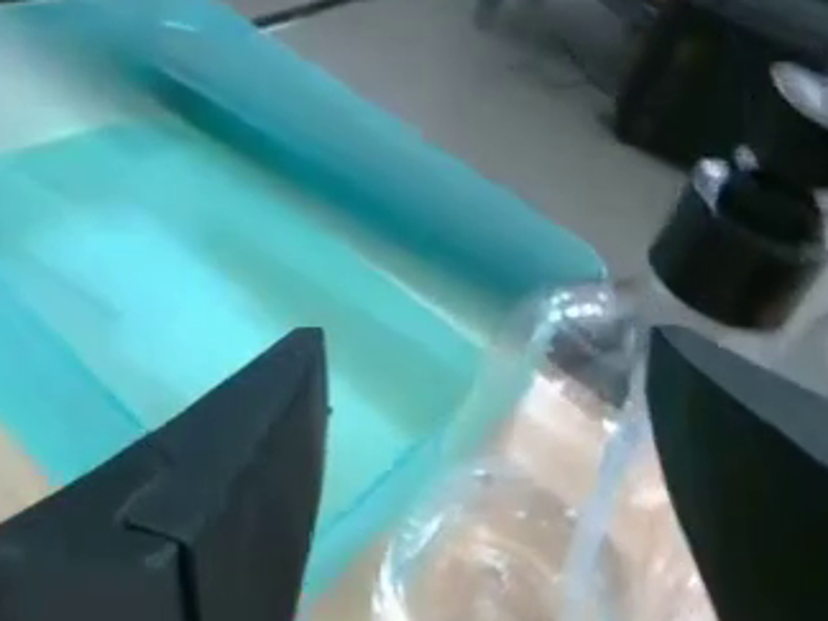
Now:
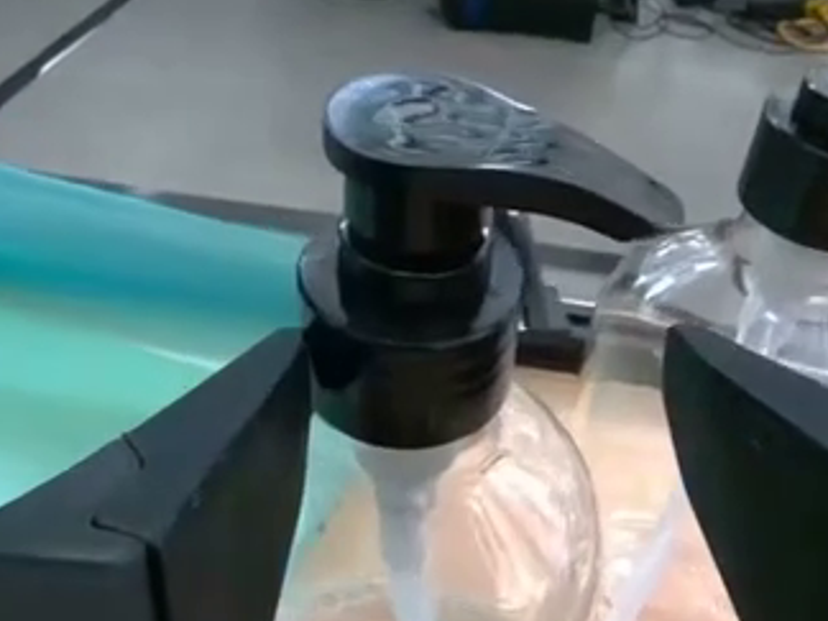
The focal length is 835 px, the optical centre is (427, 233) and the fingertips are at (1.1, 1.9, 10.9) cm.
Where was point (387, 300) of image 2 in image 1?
[736, 205]
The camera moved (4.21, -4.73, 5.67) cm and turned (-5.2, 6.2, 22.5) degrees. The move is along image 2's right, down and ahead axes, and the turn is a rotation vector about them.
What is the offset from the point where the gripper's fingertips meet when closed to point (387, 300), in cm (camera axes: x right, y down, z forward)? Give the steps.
Match in image 1: (736, 205)
Lens distortion: small
Corrected for the turn = (736, 205) rotated by (5.2, -6.2, -22.5) degrees = (595, 36)
Shift in y = 36 - 300 = -264 px
Pixels from centre = 36 - 233 = -197 px
Depth = (focal length * move down - pixels from centre * move ahead) / shift = (835 * (-4.73) - (-197) * 5.67) / (-264) = (-3949.55 - (-1116.99)) / (-264) = -2832.56 / (-264) = 10.7 cm
Right of the camera = (x - centre x) * depth / focal length = (387 - 427) * 10.7 / 835 = -0.5 cm
Down from the camera = (y - centre y) * depth / focal length = (300 - 233) * 10.7 / 835 = 0.9 cm
Offset = (right, down, depth) - fingertips = (-0.5, 0.9, 10.7) - (1.1, 1.9, 10.9) = (-1.6, -1.0, -0.2) cm
Between the fingers? maybe
